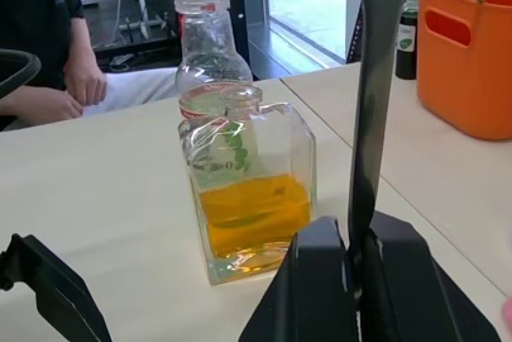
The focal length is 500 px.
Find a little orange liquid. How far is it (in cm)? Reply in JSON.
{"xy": [254, 215], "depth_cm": 36.3}
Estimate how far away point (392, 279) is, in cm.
7.0
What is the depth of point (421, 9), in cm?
56.7
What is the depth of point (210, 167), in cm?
33.9
